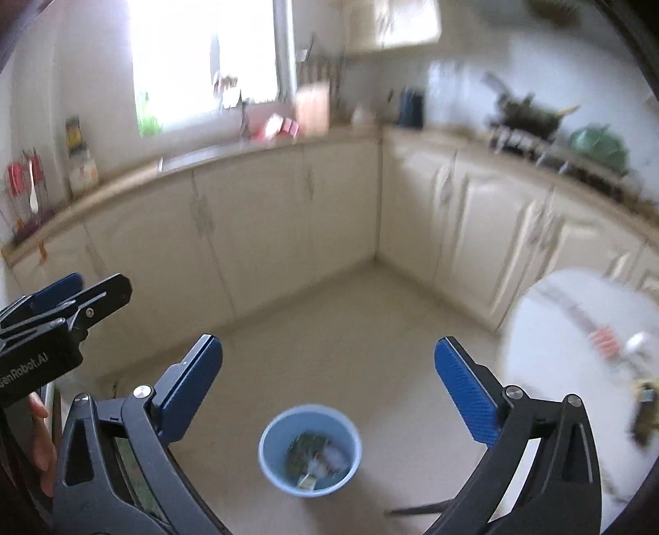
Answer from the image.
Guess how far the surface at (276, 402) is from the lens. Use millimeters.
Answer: It's 826 mm away.
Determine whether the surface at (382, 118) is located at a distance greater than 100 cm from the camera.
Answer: yes
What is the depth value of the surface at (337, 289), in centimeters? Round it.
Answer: Maybe 137 cm.
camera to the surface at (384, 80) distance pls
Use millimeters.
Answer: Roughly 1465 mm from the viewpoint.
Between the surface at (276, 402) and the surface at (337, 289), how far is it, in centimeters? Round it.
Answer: I'd say 70 cm.
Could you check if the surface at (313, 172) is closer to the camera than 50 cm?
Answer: no
